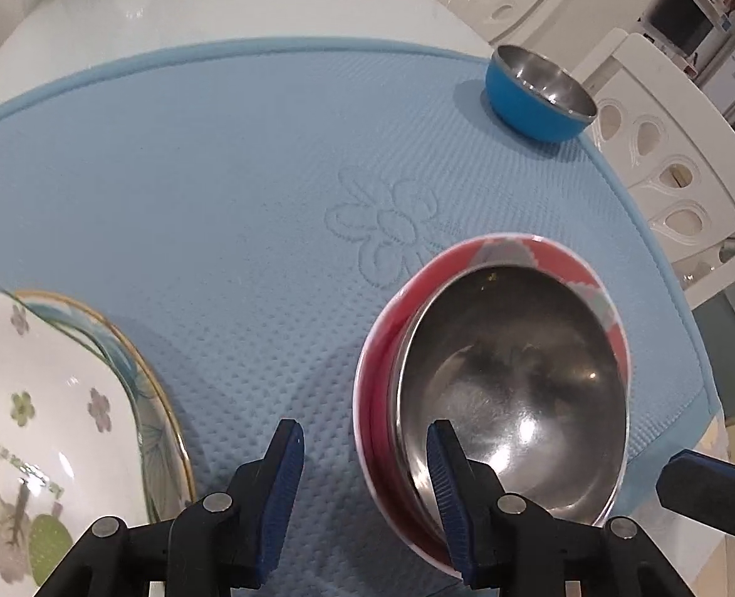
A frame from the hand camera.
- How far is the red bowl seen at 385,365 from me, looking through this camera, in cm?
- Close to 12.5 centimetres.
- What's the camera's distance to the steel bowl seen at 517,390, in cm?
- Somewhere near 14.8 centimetres.
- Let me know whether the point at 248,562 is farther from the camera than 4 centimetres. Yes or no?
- yes
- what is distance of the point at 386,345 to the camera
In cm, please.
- 13.0 centimetres from the camera.
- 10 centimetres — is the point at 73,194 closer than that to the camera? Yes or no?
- no
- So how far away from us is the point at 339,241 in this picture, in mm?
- Its depth is about 225 millimetres.
